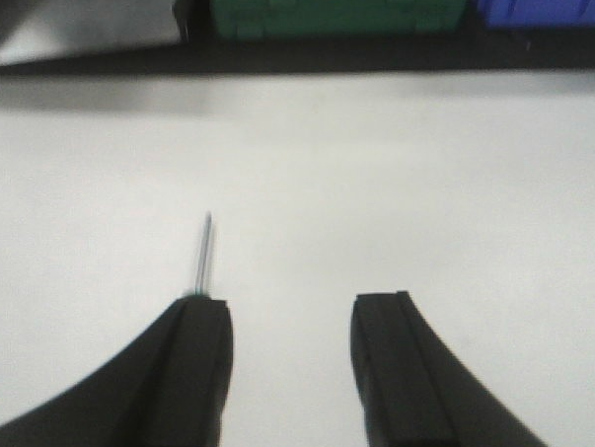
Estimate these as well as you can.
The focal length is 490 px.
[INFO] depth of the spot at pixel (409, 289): 44.1cm
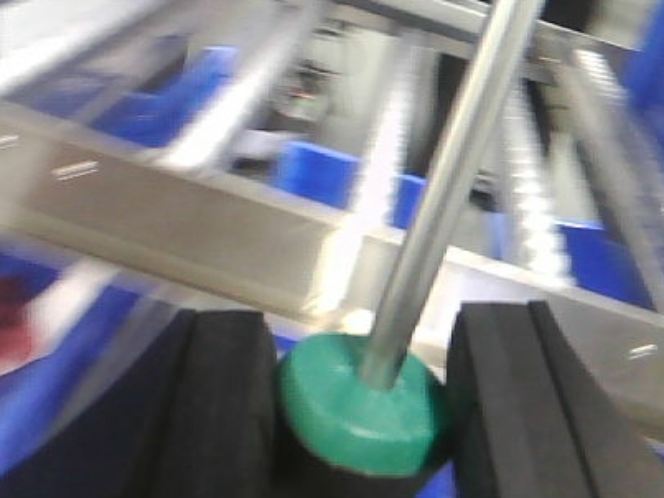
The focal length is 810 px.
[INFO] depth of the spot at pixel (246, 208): 53.9cm
